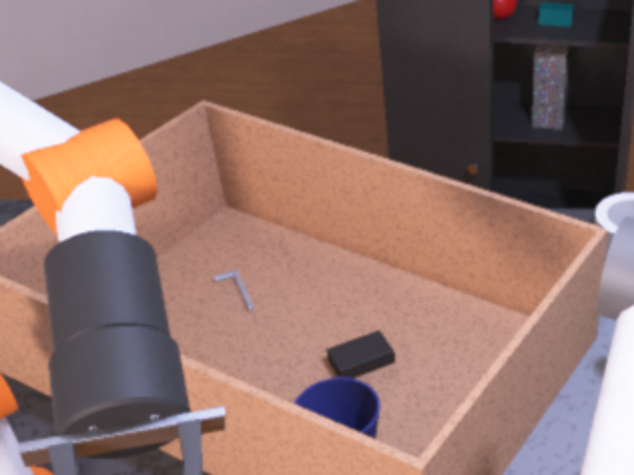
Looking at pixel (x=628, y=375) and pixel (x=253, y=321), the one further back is pixel (x=253, y=321).
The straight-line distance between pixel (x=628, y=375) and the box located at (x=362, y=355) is 0.52 meters.
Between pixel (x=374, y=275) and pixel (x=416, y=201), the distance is 0.14 meters.
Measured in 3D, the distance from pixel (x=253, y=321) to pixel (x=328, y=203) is 0.19 meters.
